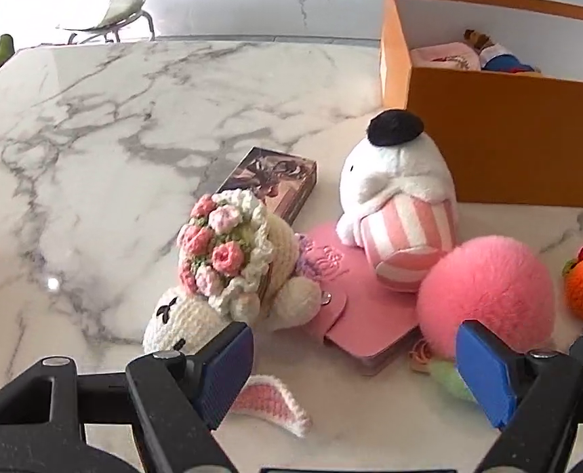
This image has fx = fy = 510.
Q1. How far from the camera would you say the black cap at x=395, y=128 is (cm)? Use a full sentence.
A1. The black cap at x=395, y=128 has a depth from the camera of 29.1 cm.

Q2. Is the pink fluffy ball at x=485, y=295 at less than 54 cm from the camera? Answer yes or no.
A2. yes

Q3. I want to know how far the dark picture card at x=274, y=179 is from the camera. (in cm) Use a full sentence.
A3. Relative to the camera, the dark picture card at x=274, y=179 sits at a depth of 38.0 cm.

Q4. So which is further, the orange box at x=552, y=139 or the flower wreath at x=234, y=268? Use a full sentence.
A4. As for the orange box at x=552, y=139 and the flower wreath at x=234, y=268, the farther away is the orange box.

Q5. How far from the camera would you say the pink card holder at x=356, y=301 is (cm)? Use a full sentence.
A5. From the lens, the pink card holder at x=356, y=301 is about 30.2 cm away.

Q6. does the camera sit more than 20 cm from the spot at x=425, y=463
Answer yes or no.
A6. yes

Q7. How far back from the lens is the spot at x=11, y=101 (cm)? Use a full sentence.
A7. The spot at x=11, y=101 sits 54.4 cm from the camera.

